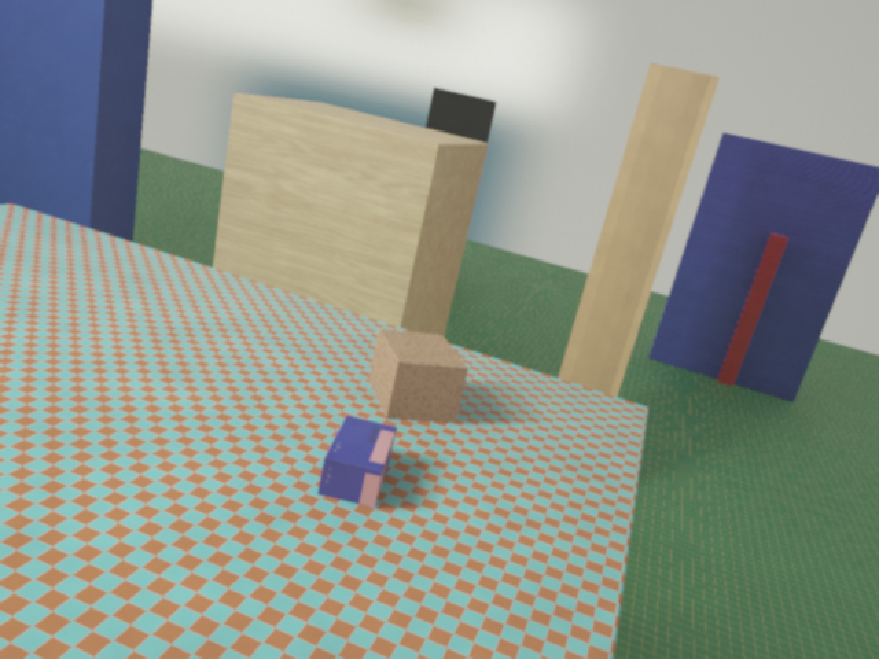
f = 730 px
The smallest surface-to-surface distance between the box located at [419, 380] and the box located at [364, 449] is 7.7 centimetres.
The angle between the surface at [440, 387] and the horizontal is 90 deg.
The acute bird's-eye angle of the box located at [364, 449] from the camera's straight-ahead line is 1 deg.
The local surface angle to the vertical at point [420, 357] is 89 deg.
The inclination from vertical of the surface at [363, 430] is 90 deg.
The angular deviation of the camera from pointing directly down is 72 deg.
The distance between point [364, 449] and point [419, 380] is 14.1 centimetres.
